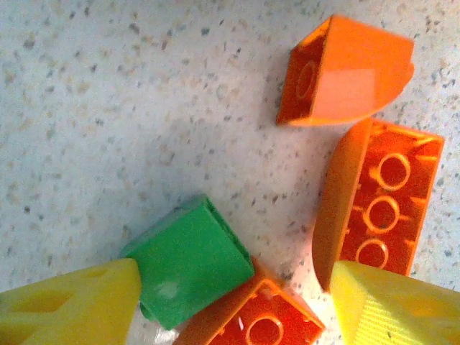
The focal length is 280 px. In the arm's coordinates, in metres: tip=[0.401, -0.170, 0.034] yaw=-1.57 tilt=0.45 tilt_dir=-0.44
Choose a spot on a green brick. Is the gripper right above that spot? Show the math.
Green brick: pixel (188, 261)
Where the gripper would land: (231, 270)
Gap right in the picture ≈ -0.015 m
Gap up in the picture ≈ 0.004 m
Picture right, in the arm's axes = (cos(yaw), sin(yaw)) = (cos(-1.57), sin(-1.57)) = (0.001, -1.000)
Picture up, in the arm's axes = (-sin(yaw), cos(yaw)) = (1.000, 0.001)
Move = gap right × picture right + gap up × picture up = -0.015 × (0.001, -1.000) + 0.004 × (1.000, 0.001) = (0.004, 0.015) m
Target = tip + move = (0.401, -0.170) + (0.004, 0.015) = (0.405, -0.155) m
Length of the move = √(0.004² + 0.015²) = 0.016 m
Lined up (within 0.02 m)? 0.016 < 0.02, so yes
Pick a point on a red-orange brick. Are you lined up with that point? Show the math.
Red-orange brick: pixel (253, 325)
Where the gripper would land: (231, 270)
Gap right in the picture ≈ 0.008 m
Gap up in the picture ≈ -0.021 m
Picture right, in the arm's axes = (cos(yaw), sin(yaw)) = (cos(-1.57), sin(-1.57)) = (0.001, -1.000)
Picture up, in the arm's axes = (-sin(yaw), cos(yaw)) = (1.000, 0.001)
Move = gap right × picture right + gap up × picture up = 0.008 × (0.001, -1.000) + (-0.021) × (1.000, 0.001) = (-0.021, -0.008) m
Target = tip + move = (0.401, -0.170) + (-0.021, -0.008) = (0.380, -0.178) m
Length of the move = √((-0.021)² + (-0.008)²) = 0.022 m
Lined up (within 0.02 m)? 0.022 ≥ 0.02, so no
